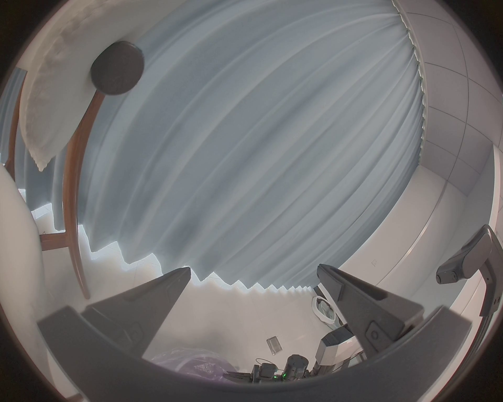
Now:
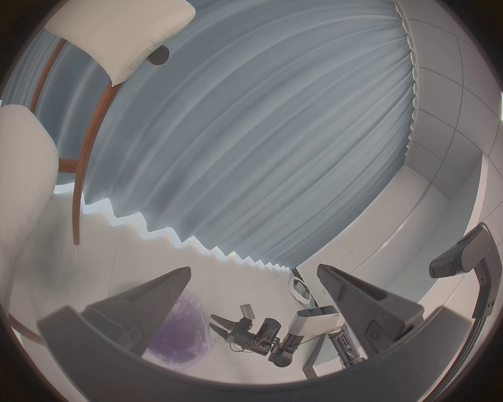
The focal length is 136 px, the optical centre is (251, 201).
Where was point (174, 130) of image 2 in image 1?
[183, 170]
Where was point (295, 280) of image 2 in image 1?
[318, 299]
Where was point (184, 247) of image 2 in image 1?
[204, 284]
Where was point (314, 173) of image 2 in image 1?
[340, 195]
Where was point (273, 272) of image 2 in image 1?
[295, 295]
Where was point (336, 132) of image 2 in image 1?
[362, 148]
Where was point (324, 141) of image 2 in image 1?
[350, 160]
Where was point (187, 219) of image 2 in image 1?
[206, 257]
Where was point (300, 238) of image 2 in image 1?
[324, 260]
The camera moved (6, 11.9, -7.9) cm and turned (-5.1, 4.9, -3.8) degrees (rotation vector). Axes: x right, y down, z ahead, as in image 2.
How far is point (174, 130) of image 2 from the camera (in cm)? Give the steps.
In image 1: (183, 170)
Lens distortion: too large to triangulate
Depth ≈ 40.5 cm
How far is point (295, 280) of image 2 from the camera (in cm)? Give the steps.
In image 1: (318, 299)
Lens distortion: too large to triangulate
Depth ≈ 180.5 cm
